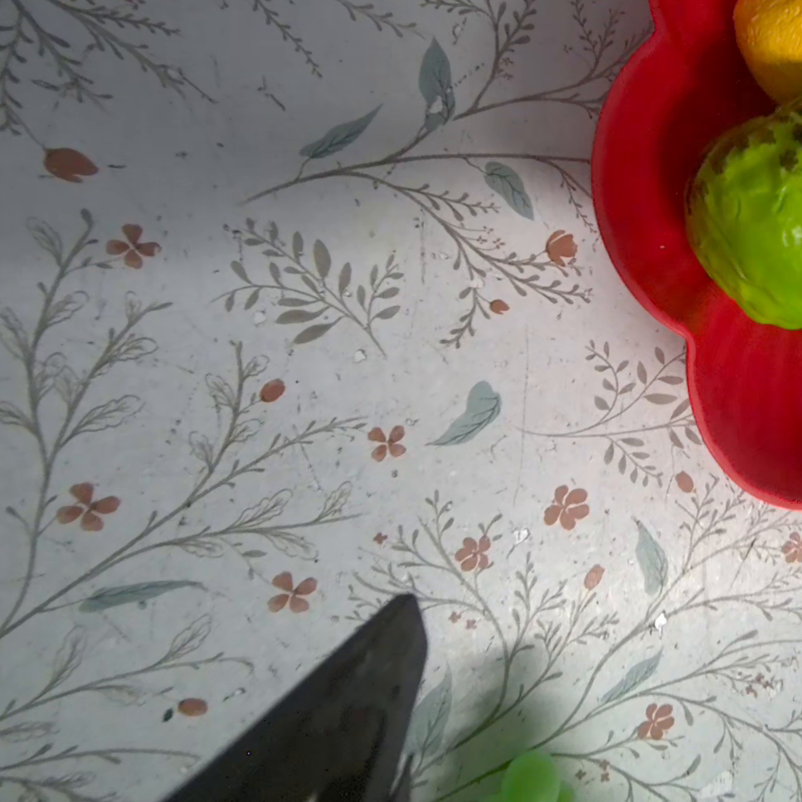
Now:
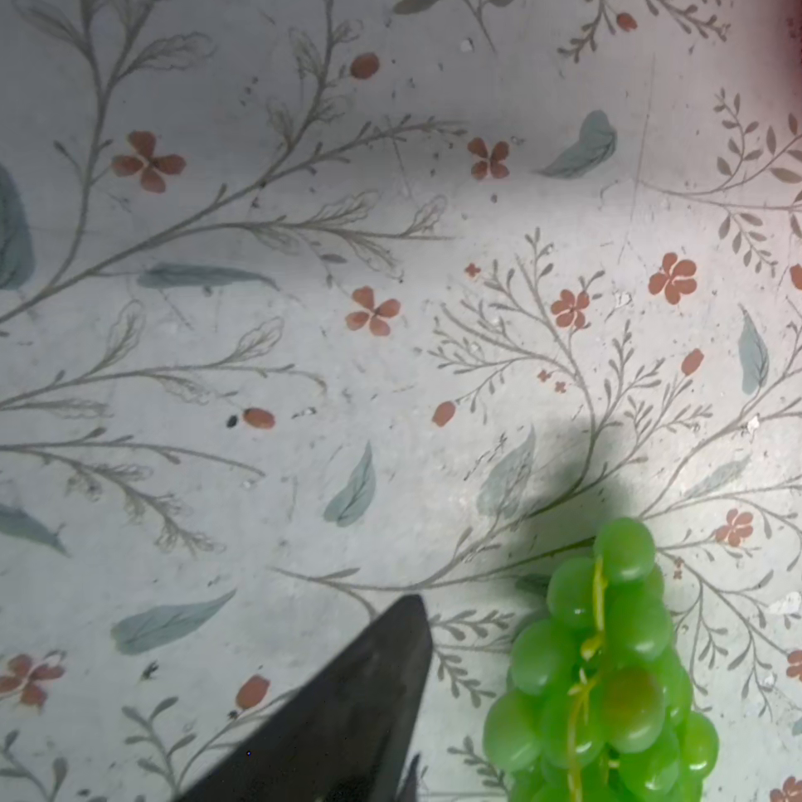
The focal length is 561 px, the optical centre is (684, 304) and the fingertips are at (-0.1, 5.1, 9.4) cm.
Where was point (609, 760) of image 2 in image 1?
out of view
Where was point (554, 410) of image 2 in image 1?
[467, 646]
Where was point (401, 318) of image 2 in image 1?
[318, 592]
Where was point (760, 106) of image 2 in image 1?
[628, 347]
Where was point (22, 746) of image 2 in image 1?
out of view
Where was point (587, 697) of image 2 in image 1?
out of view
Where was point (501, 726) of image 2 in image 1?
out of view
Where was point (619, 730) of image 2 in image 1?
out of view
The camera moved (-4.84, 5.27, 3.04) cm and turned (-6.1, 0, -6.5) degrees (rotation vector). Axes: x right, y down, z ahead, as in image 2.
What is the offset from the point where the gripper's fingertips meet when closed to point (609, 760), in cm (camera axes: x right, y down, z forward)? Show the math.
In image 1: out of view, so can't triangulate
Estimated depth ≈ 15.8 cm
Right of the camera ≈ -2.1 cm
Down from the camera ≈ 12.0 cm
Offset = (right, down, depth) − fingertips = (-2.1, 12.0, 15.8) − (-0.1, 5.1, 9.4) = (-2.0, 6.9, 6.4) cm
Is that point where the fingertips would close? no
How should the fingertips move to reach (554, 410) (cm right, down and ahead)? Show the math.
In image 1: (467, 646)
Lens distortion: small, but non-square pixels can throw off triangulation
Estimated depth ≈ 18.8 cm
Right of the camera ≈ -4.4 cm
Down from the camera ≈ 3.3 cm
Offset = (right, down, depth) − fingertips = (-4.4, 3.3, 18.8) − (-0.1, 5.1, 9.4) = (-4.3, -1.8, 9.4) cm
Is that point where the fingertips would close? no
